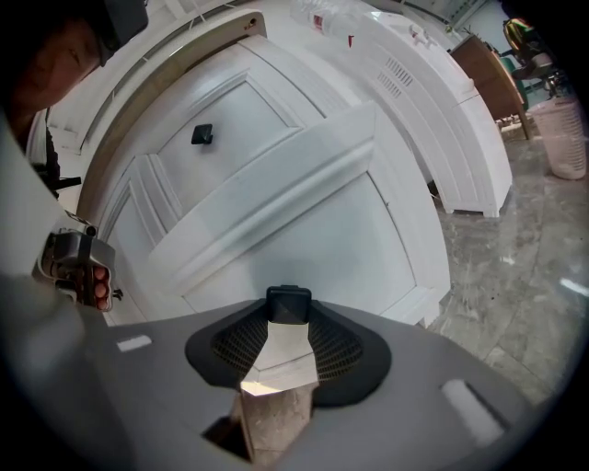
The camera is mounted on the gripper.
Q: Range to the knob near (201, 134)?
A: 148 millimetres
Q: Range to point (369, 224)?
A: 141 millimetres
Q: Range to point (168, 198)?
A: 174 millimetres
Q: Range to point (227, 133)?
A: 166 millimetres
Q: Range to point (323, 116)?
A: 160 millimetres
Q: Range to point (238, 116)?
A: 162 millimetres
